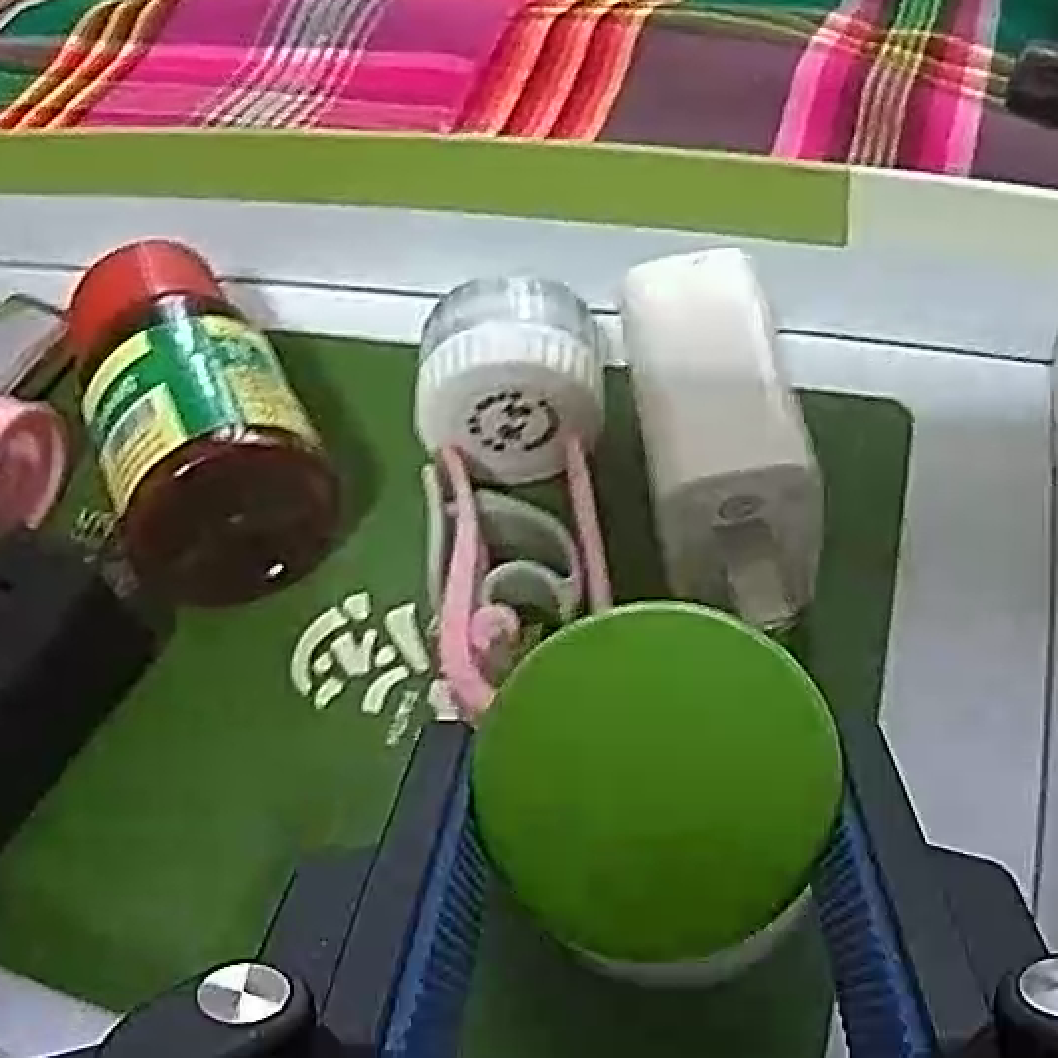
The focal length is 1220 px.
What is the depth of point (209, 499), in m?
0.156
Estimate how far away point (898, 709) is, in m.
0.155
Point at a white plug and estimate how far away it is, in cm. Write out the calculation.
Location: (727, 441)
Endpoints: (646, 457), (806, 428)
Span in the image = √((806 − 646)² + (457 − 428)²) = 163 px
True span ≈ 1.9 cm
Distance = focal length × true span / span in the image = 1220 × 1.9 / 163 = 14.2 cm
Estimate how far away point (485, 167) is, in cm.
18.7
